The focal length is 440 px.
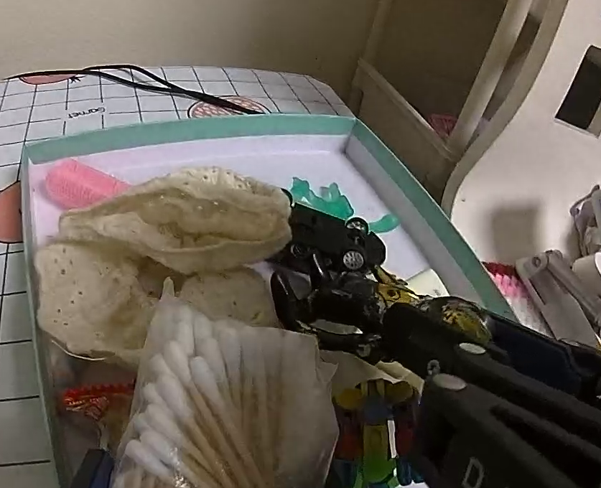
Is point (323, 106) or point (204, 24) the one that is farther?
point (204, 24)

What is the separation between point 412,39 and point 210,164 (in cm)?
36.7

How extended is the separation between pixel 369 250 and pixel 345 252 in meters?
0.01

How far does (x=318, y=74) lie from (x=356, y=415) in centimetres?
46.1

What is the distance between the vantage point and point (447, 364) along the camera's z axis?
111mm

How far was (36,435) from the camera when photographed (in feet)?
0.45

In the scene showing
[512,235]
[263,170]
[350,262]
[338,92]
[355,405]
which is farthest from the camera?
[338,92]

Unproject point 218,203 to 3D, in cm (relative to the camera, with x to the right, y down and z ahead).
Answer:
(-2.9, -1.5, 16.1)

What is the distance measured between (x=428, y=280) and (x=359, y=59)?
38.9cm

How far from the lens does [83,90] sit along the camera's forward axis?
333mm

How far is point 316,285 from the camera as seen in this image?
19.1 centimetres

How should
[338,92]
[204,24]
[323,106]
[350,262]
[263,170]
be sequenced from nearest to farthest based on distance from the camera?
[350,262] < [263,170] < [323,106] < [204,24] < [338,92]

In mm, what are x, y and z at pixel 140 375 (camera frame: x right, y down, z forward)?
(-39, 32, 100)

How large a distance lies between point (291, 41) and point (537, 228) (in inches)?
12.88

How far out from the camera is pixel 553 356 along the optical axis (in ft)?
0.40

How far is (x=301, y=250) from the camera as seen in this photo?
0.679 ft

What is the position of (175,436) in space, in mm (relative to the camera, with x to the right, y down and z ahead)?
(-28, 44, 90)

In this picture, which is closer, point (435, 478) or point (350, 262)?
point (435, 478)

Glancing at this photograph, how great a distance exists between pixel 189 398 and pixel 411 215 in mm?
220

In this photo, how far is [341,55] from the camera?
51.4 centimetres

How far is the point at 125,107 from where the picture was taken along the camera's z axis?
32.3 centimetres

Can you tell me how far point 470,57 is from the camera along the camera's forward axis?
0.54 meters
